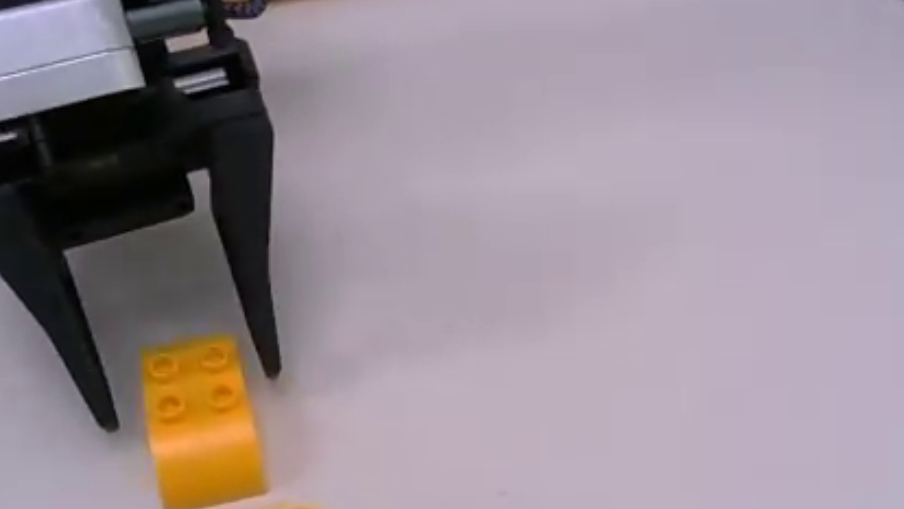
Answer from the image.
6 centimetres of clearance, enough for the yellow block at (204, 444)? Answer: yes
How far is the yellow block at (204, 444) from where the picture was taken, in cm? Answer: 25.4
